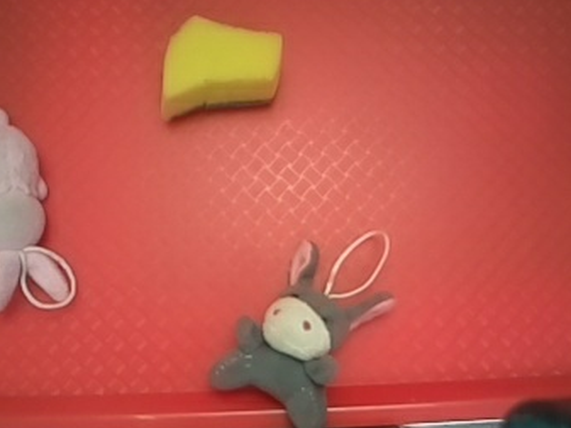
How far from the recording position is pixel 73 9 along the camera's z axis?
309 mm

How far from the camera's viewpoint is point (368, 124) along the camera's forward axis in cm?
28.9

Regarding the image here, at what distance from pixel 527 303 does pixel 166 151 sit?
19.7 cm

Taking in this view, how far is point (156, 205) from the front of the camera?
286 mm

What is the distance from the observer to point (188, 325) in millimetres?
274

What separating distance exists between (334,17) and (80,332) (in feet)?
0.677

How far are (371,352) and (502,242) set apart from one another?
8.6cm

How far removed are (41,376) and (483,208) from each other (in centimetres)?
23.7

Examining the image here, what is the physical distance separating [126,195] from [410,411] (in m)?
0.176

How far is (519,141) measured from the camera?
285 mm

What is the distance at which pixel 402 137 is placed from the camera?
0.942 ft

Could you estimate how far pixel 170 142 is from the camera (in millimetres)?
292

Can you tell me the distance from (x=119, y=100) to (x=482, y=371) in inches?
9.04

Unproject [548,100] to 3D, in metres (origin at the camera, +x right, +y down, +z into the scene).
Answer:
(0.134, -0.059, 0.289)

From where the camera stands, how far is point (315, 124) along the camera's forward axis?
0.290m

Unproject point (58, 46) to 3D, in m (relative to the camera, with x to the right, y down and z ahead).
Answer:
(-0.120, -0.089, 0.305)

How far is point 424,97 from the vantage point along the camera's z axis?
0.954 feet

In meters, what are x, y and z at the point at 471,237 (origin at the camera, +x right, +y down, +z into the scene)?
(0.093, 0.011, 0.277)
